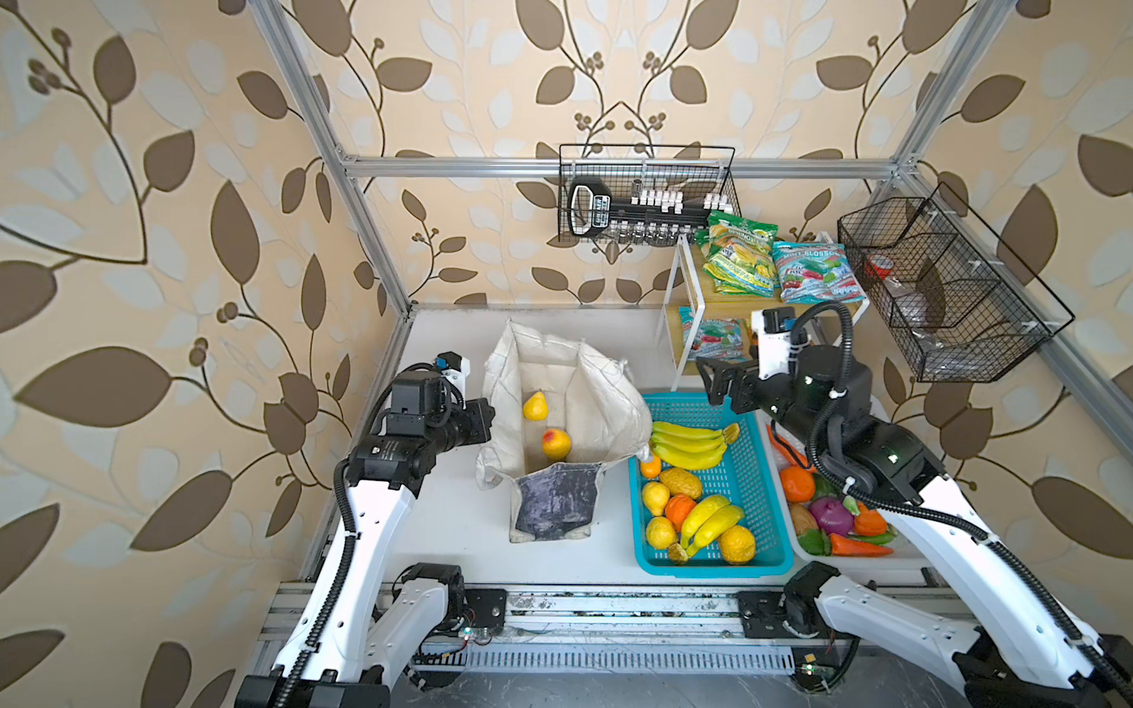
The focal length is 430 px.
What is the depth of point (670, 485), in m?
0.861
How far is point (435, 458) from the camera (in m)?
0.559
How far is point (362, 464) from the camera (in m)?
0.495
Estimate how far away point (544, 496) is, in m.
0.721
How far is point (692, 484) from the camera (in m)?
0.856
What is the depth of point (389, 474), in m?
0.494
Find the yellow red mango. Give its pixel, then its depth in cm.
(556, 443), 89.7 cm
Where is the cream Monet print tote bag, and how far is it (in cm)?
(599, 398), 84.0 cm
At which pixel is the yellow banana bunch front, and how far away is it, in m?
(710, 518), 0.786 m
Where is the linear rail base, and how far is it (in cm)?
(445, 623), 69.0 cm
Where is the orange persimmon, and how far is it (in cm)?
(678, 507), 81.4 cm
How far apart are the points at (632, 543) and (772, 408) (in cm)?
36.1
